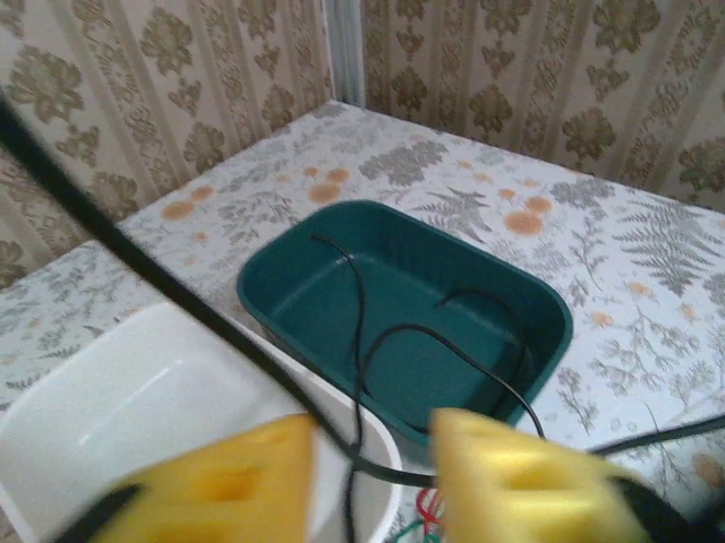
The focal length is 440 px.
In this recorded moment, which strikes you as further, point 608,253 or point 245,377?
point 608,253

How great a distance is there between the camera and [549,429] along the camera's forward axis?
320 mm

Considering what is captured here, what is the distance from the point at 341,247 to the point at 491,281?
154mm

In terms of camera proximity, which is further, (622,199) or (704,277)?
(622,199)

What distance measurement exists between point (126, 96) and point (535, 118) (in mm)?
519

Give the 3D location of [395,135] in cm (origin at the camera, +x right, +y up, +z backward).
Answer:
(4.3, 20.0, -64.2)

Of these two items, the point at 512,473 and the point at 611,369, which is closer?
the point at 512,473

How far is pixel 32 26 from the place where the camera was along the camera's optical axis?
40.8cm

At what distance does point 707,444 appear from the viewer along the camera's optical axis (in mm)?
306

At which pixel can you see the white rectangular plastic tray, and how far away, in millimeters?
(136,396), 355 millimeters

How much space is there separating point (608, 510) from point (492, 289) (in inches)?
12.63

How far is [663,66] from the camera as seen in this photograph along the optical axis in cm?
48.2

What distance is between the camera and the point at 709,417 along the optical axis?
1.046 feet

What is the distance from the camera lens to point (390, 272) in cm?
43.8

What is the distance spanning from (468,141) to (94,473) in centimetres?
56.0

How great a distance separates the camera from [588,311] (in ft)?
1.29

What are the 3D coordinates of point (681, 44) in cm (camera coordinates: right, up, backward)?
(33.3, 24.1, -46.2)

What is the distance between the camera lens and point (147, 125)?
53.0cm
